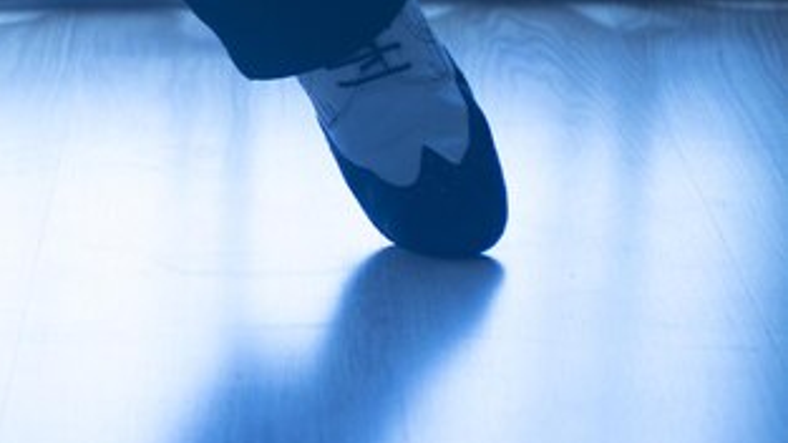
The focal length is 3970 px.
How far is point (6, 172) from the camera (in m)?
3.222
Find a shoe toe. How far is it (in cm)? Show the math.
Location: (439, 197)
Opposite edges: (368, 217), (502, 179)
Size in the image = sqrt((502 - 368)^2 + (217 - 179)^2) = 139 px
True size ≈ 10.2 cm
Depth = focal length * true size / size in the image = 3970 * 10.2 / 139 = 291.3 cm
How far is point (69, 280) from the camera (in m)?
2.913
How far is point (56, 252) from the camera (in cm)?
298.2
